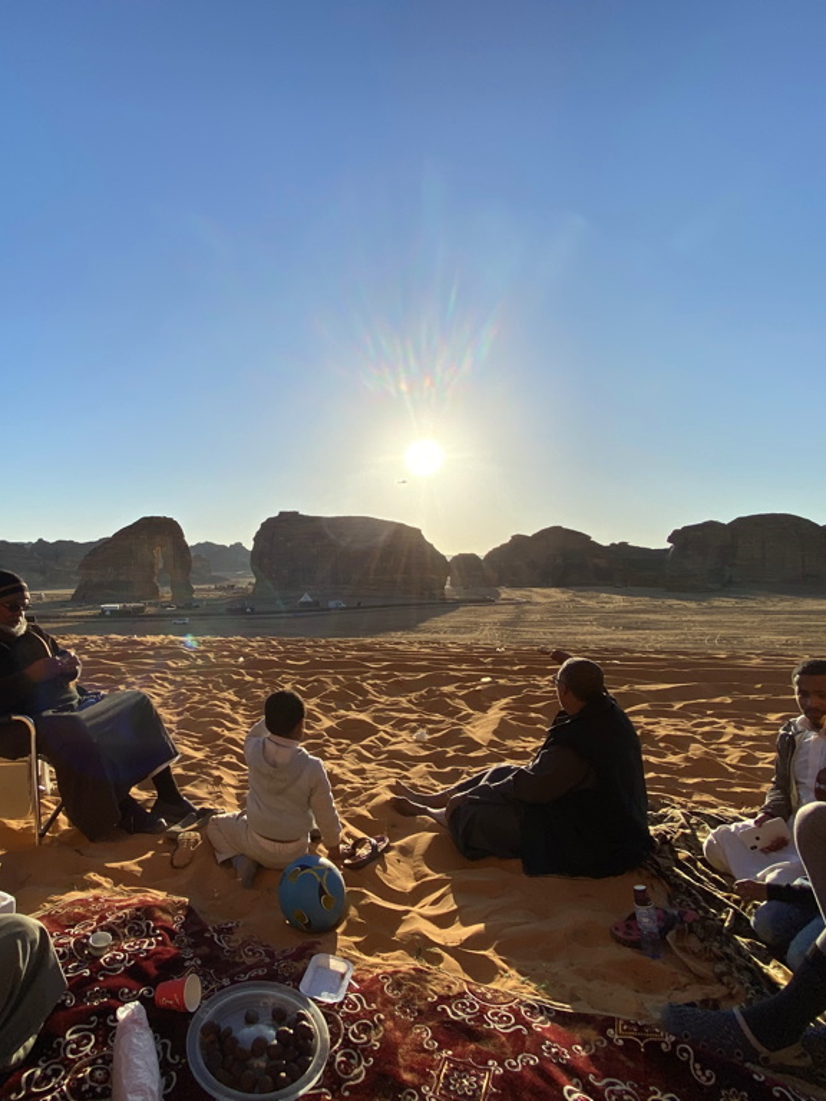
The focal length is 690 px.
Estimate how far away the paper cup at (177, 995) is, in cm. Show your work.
Endpoints: (153, 993), (202, 993)
Real size ≈ 17.2 cm
Apparent size = 202 - 153 = 49 px
Depth = focal length × real size / apparent size = 690 × 17.2 / 49 = 242.2 cm
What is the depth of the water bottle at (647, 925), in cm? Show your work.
Endpoints: (641, 883), (654, 957)
Real size ≈ 33.4 cm
Apparent size = √((654 - 641)² + (957 - 883)²) = 75 px
Depth = focal length × real size / apparent size = 690 × 33.4 / 75 = 307.3 cm
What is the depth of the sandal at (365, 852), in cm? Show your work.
Endpoints: (340, 857), (390, 846)
Real size ≈ 29.5 cm
Apparent size = √((390 - 340)² + (857 - 846)²) = 51 px
Depth = focal length × real size / apparent size = 690 × 29.5 / 51 = 399.1 cm
